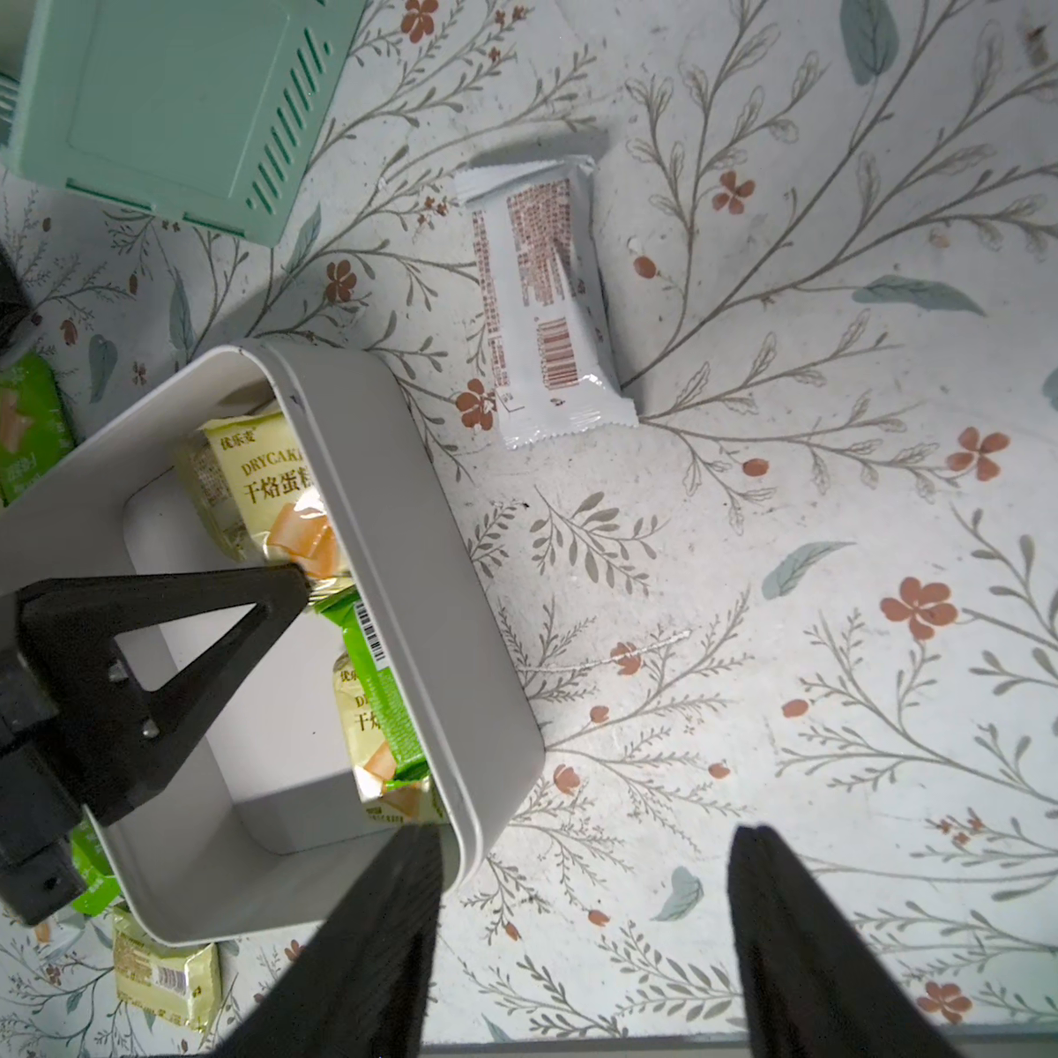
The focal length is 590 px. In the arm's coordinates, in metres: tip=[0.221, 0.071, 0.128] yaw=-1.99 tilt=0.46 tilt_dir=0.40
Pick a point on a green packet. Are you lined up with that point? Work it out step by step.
Green packet: pixel (31, 431)
Where the gripper would land: (712, 618)
Gap right in the picture ≈ -0.343 m
Gap up in the picture ≈ 0.057 m
Picture right, in the arm's axes = (cos(yaw), sin(yaw)) = (cos(-1.99), sin(-1.99)) = (-0.407, -0.913)
Picture up, in the arm's axes = (-sin(yaw), cos(yaw)) = (0.913, -0.407)
Move = gap right · picture right + gap up · picture up = -0.343 · (-0.407, -0.913) + 0.057 · (0.913, -0.407) = (0.192, 0.290) m
Goal = tip + move = (0.221, 0.071) + (0.192, 0.290) = (0.413, 0.361) m
Length of the move = √(0.192² + 0.290²) = 0.348 m
Lined up (within 0.02 m)? 0.348 ≥ 0.02, so no
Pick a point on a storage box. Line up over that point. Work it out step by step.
Storage box: pixel (242, 853)
Where the gripper would land: (712, 618)
Gap right in the picture ≈ -0.225 m
Gap up in the picture ≈ -0.136 m
Picture right, in the arm's axes = (cos(yaw), sin(yaw)) = (cos(-1.99), sin(-1.99)) = (-0.407, -0.913)
Picture up, in the arm's axes = (-sin(yaw), cos(yaw)) = (0.913, -0.407)
Move = gap right · picture right + gap up · picture up = -0.225 · (-0.407, -0.913) + (-0.136) · (0.913, -0.407) = (-0.033, 0.261) m
Goal = tip + move = (0.221, 0.071) + (-0.033, 0.261) = (0.188, 0.332) m
Length of the move = √((-0.033)² + 0.261²) = 0.263 m
Lined up already (within 0.02 m)? 0.263 ≥ 0.02, so no
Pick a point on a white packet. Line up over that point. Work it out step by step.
White packet: pixel (531, 204)
Where the gripper would land: (712, 618)
Gap right in the picture ≈ -0.060 m
Gap up in the picture ≈ 0.129 m
Picture right, in the arm's axes = (cos(yaw), sin(yaw)) = (cos(-1.99), sin(-1.99)) = (-0.407, -0.913)
Picture up, in the arm's axes = (-sin(yaw), cos(yaw)) = (0.913, -0.407)
Move = gap right · picture right + gap up · picture up = -0.060 · (-0.407, -0.913) + 0.129 · (0.913, -0.407) = (0.142, 0.002) m
Goal = tip + move = (0.221, 0.071) + (0.142, 0.002) = (0.363, 0.073) m
Length of the move = √(0.142² + 0.002²) = 0.142 m
Lined up already (within 0.02 m)? 0.142 ≥ 0.02, so no
